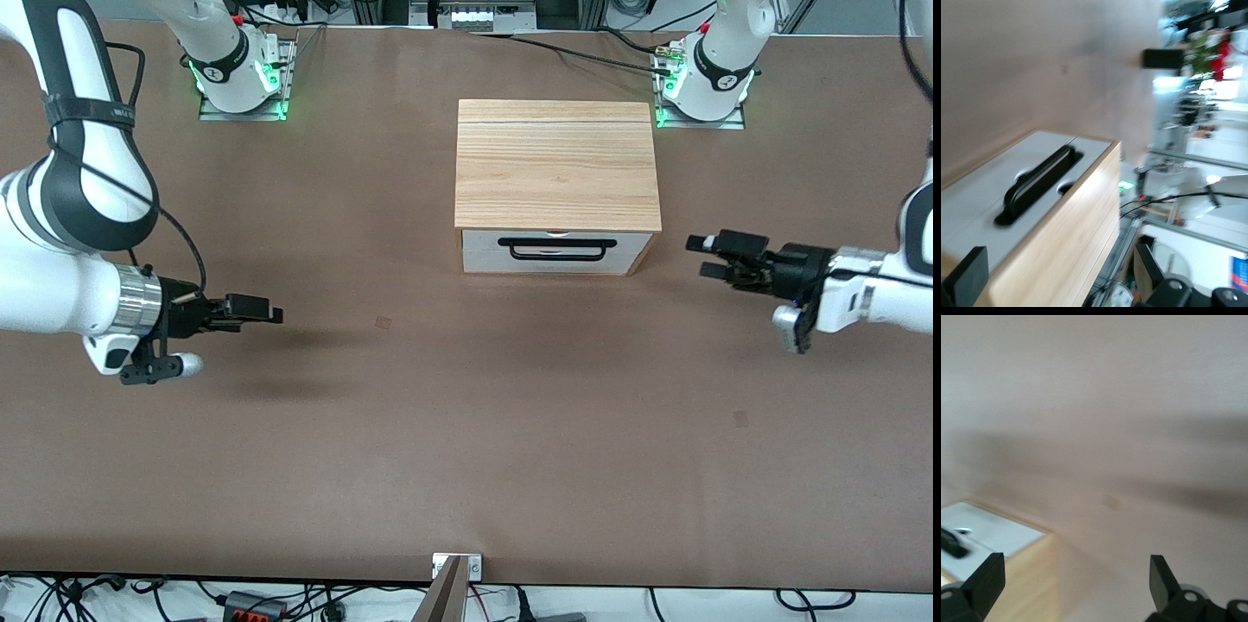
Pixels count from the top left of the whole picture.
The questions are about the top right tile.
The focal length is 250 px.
Less than 15 centimeters between the lens and the handle near <1039, 185>?
Answer:
Nope.
Please tell me the depth of the spot at <1102, 250> as seen from the camera. Give it in cm.
Answer:
The spot at <1102, 250> sits about 51.3 centimeters away.
How far is the spot at <995, 292> from me, looking through this camera? Give it in cm.
Answer:
I'd estimate 22.9 centimeters.
Tell me the distance from the camera to the spot at <982, 173>. Give it in cm.
Answer:
Close to 40.8 centimeters.
Depth estimate for the spot at <958, 44>, please. Give it in cm.
Answer:
Roughly 36.7 centimeters.
From this vantage point, how far off is the spot at <1195, 199>? Give it in cm.
Answer:
It's 95.7 centimeters away.
Which has the larger distance to the camera, the spot at <1131, 182> or the spot at <968, 32>?
Answer:
The spot at <1131, 182>, it's more distant.
